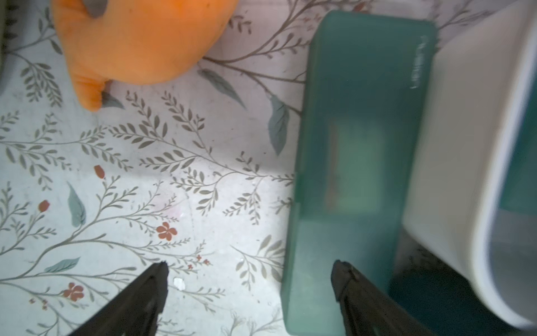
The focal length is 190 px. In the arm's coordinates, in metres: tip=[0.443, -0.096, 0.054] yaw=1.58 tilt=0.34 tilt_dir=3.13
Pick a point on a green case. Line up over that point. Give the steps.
Green case: pixel (372, 54)
Going straight down, the gripper lands at: (255, 227)
Gap right in the image ≈ 0.068 m
Gap up in the image ≈ 0.108 m
Image right, in the arm's axes = (cos(yaw), sin(yaw)) = (cos(1.58), sin(1.58)) = (-0.009, 1.000)
Image up, in the arm's axes = (-sin(yaw), cos(yaw)) = (-1.000, -0.009)
Move = gap right × image right + gap up × image up = 0.068 × (-0.009, 1.000) + 0.108 × (-1.000, -0.009) = (-0.109, 0.067) m
New position = tip + move = (0.443, -0.096) + (-0.109, 0.067) = (0.334, -0.029) m
Distance to move = √((-0.109)² + 0.067²) = 0.128 m
Lined up to begin with (within 0.02 m)? 0.128 ≥ 0.02, so no
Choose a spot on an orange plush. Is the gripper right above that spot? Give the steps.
Orange plush: pixel (140, 44)
Going straight down, the gripper lands at: (255, 227)
Gap right in the image ≈ -0.058 m
Gap up in the image ≈ 0.107 m
Image right, in the arm's axes = (cos(yaw), sin(yaw)) = (cos(1.58), sin(1.58)) = (-0.009, 1.000)
Image up, in the arm's axes = (-sin(yaw), cos(yaw)) = (-1.000, -0.009)
Move = gap right × image right + gap up × image up = -0.058 × (-0.009, 1.000) + 0.107 × (-1.000, -0.009) = (-0.106, -0.059) m
New position = tip + move = (0.443, -0.096) + (-0.106, -0.059) = (0.337, -0.155) m
Distance to move = √((-0.106)² + (-0.059)²) = 0.121 m
Lined up (within 0.02 m)? 0.121 ≥ 0.02, so no
